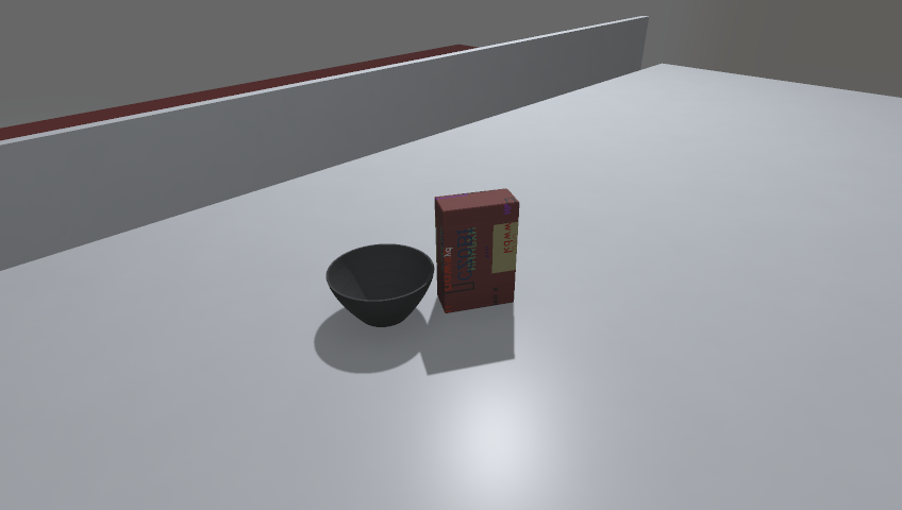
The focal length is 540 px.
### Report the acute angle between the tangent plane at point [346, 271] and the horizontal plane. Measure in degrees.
66°

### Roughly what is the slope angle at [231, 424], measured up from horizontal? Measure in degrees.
0°

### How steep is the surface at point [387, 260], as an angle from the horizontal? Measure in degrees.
65°

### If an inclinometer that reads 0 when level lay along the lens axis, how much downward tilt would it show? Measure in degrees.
31°

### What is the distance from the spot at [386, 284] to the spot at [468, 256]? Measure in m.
0.107 meters

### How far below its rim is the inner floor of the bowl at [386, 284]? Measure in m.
0.049 meters

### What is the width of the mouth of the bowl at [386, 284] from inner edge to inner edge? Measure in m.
0.102 meters

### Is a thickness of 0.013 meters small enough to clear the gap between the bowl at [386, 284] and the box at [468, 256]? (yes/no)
no

